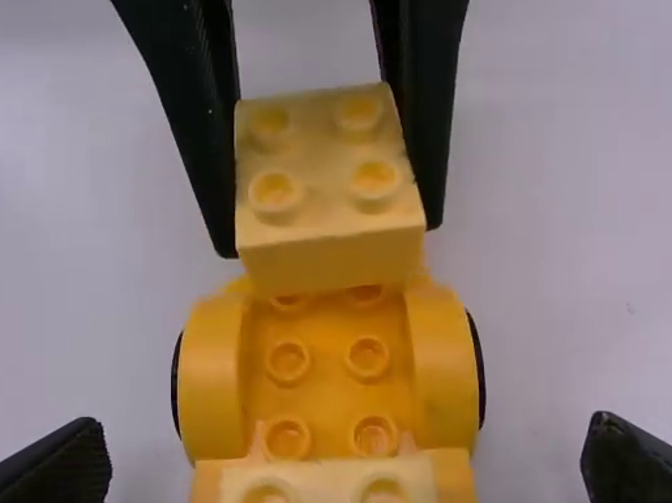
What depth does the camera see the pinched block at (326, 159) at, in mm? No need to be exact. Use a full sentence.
From the lens, the pinched block at (326, 159) is about 93 mm away.
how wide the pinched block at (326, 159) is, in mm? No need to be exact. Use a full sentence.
A gripper closing on the pinched block at (326, 159) needs an opening of about 31 mm.
